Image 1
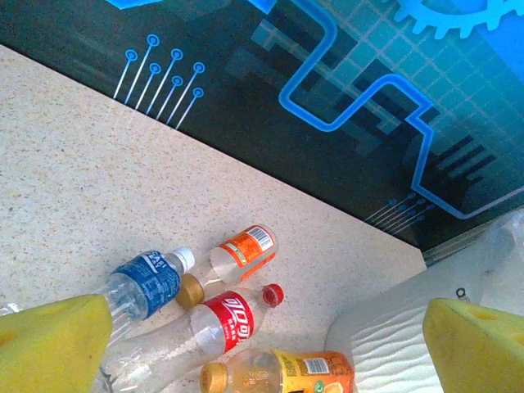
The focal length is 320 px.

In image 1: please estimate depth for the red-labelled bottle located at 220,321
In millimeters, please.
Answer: 344 millimeters
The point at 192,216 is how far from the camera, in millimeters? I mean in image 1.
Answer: 481 millimeters
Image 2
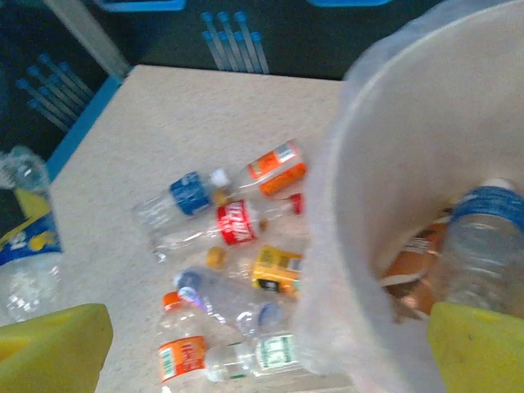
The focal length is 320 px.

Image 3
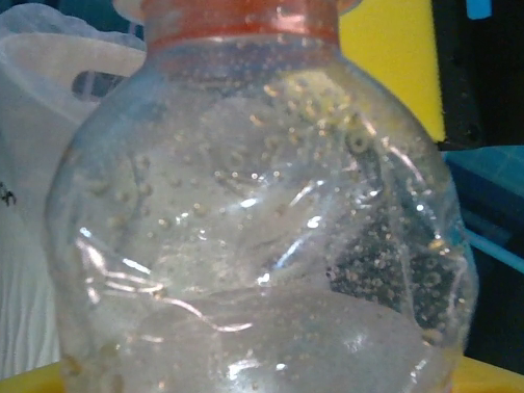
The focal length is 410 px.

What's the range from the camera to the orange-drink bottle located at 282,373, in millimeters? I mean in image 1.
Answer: 354 millimeters
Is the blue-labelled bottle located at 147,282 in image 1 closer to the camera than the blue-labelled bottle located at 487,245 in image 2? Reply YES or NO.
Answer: NO
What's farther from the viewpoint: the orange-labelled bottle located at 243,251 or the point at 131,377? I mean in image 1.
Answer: the orange-labelled bottle located at 243,251
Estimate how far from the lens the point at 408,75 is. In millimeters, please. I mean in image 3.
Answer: 130 millimeters
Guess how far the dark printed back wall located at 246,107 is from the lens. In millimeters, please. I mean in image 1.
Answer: 541 millimeters
